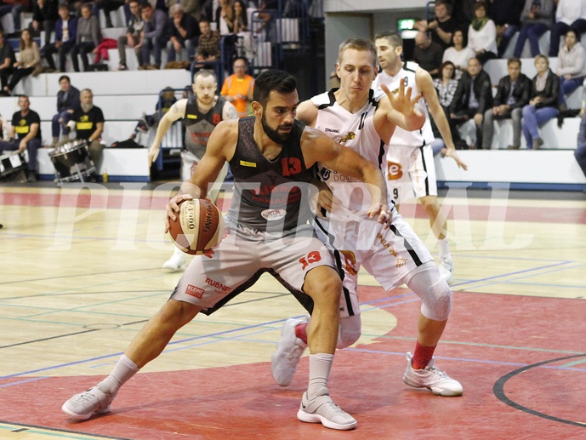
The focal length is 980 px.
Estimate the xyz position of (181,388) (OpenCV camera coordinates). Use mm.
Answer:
(-609, 921, 5336)

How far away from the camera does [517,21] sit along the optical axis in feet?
60.9

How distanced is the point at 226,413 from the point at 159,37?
18.1 m

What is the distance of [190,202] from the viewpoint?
190 inches

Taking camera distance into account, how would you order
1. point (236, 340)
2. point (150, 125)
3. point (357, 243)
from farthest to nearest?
1. point (150, 125)
2. point (236, 340)
3. point (357, 243)

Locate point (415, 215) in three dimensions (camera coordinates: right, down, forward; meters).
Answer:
(1.76, -0.06, 13.99)

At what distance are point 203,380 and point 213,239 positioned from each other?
3.43 feet

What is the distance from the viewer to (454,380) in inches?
210

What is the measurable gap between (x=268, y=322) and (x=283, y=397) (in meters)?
1.97

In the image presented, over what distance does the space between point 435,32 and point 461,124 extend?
209 cm

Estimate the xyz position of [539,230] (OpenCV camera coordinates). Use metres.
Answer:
(3.02, 0.13, 11.95)

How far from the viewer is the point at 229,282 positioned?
501 cm

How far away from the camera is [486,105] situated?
685 inches

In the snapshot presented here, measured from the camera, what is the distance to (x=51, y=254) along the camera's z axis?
35.7ft

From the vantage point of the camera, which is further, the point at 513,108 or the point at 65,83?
the point at 65,83

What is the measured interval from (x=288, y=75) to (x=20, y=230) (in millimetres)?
8982

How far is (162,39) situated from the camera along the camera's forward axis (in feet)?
72.2

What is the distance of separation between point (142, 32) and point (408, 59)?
244 inches

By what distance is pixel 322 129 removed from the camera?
218 inches

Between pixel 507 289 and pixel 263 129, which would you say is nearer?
pixel 263 129

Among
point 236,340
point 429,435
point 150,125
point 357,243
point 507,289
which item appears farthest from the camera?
point 150,125

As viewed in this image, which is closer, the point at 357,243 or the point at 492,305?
the point at 357,243

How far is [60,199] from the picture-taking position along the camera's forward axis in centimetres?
1720
